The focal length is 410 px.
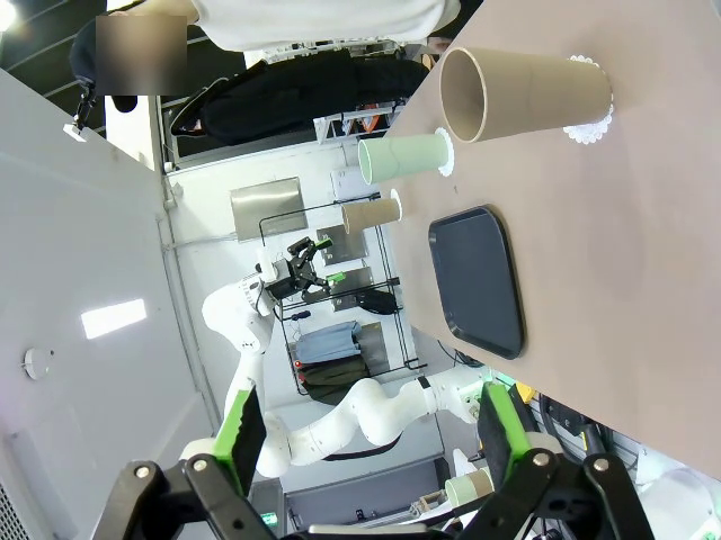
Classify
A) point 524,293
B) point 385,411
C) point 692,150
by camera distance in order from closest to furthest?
1. point 692,150
2. point 524,293
3. point 385,411

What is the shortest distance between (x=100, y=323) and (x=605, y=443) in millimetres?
2966

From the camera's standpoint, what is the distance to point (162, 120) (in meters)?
4.171

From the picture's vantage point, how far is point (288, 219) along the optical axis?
4.296 meters

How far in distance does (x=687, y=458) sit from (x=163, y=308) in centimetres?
421.2

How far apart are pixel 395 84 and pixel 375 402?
2.159m

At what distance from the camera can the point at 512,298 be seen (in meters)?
0.611

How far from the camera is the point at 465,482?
850 mm

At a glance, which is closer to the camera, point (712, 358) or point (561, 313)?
point (712, 358)

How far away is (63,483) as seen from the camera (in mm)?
1554

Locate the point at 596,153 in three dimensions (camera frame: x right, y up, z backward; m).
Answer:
(0.245, 0.132, -0.366)

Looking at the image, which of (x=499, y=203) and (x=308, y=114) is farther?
(x=308, y=114)

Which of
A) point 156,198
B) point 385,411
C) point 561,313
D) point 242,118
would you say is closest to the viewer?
point 561,313

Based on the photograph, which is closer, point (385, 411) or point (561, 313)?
point (561, 313)

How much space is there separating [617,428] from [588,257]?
21.5 centimetres

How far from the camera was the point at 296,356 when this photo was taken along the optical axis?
4.299 meters

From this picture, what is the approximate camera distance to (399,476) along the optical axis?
15.209ft

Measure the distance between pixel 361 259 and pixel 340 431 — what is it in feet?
11.178

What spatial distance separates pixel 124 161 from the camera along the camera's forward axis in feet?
10.588

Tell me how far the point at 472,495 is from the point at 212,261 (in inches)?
158.77

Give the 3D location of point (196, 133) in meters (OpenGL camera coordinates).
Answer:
(-1.144, 0.998, -2.506)

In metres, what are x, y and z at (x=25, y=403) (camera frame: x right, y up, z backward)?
(-1.708, -0.629, -1.471)

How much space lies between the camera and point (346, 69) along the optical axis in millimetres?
2232
